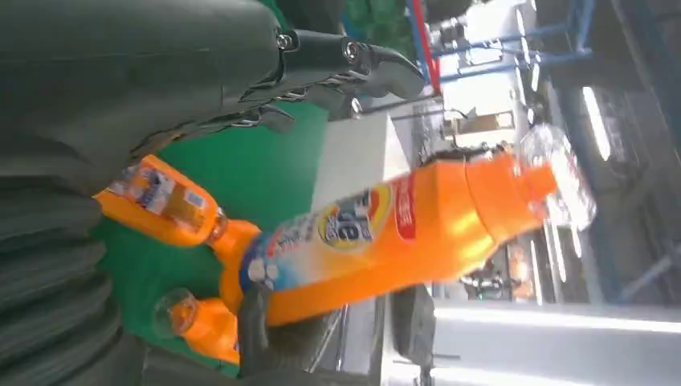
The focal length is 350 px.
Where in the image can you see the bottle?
[401, 233]

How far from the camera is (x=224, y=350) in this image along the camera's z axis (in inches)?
18.40

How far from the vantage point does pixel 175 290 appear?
17.59 inches

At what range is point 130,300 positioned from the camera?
1.342 ft

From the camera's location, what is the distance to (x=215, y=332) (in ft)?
1.490
